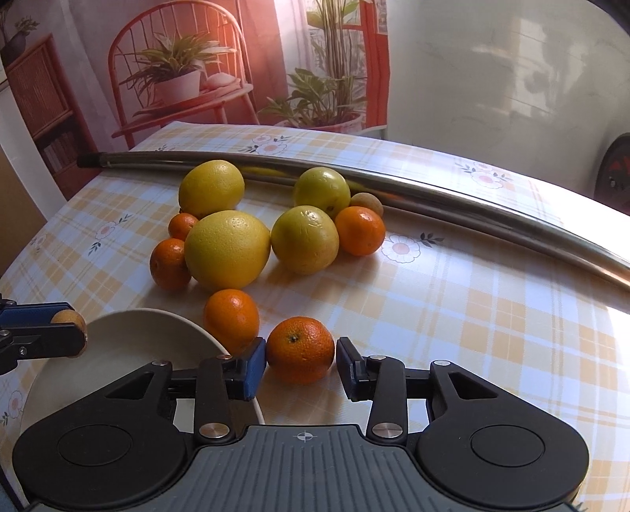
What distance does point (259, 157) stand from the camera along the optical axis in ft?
0.94

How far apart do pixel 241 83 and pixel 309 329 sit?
34.90 inches

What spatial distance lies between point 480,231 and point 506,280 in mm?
49

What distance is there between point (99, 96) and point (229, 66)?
409mm

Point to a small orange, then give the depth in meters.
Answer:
[301,349], 0.136 meters

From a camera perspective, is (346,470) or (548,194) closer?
(346,470)

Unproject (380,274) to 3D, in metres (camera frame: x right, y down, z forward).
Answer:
(0.057, 0.000, 0.208)

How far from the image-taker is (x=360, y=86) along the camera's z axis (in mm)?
863

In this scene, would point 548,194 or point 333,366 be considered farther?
point 548,194

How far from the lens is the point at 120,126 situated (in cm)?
70.3

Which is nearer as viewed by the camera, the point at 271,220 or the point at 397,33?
the point at 271,220

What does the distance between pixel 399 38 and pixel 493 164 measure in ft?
2.28

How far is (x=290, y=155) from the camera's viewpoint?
337 mm

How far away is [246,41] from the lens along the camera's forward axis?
2.150 feet

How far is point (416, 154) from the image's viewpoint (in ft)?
1.04

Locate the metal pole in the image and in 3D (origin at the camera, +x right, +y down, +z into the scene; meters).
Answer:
(453,199), at (0.125, -0.063, 0.213)

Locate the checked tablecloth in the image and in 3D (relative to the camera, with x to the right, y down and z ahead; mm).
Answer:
(453, 315), at (102, 27, 178)

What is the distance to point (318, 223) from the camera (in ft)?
0.62

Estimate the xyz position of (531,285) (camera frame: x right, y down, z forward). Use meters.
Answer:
(0.181, 0.008, 0.180)

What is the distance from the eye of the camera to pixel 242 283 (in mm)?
194
